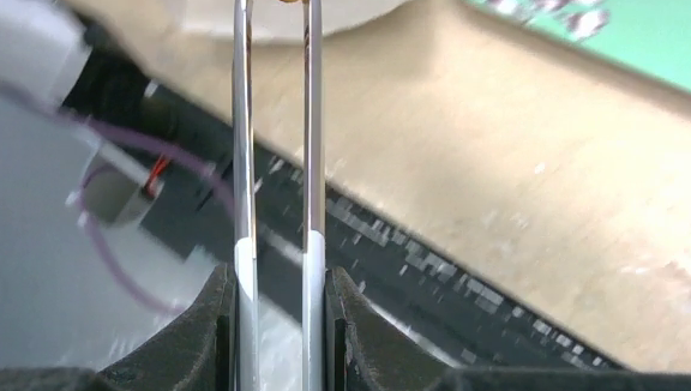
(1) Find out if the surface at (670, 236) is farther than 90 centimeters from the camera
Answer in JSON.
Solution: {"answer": false}
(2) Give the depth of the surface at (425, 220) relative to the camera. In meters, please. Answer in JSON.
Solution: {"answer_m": 0.438}
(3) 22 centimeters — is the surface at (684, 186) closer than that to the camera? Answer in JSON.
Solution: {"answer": false}
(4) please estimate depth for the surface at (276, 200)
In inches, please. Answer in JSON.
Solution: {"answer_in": 18.4}
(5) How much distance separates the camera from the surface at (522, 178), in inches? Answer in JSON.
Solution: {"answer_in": 16.9}
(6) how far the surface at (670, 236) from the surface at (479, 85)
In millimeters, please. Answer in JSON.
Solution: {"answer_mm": 184}
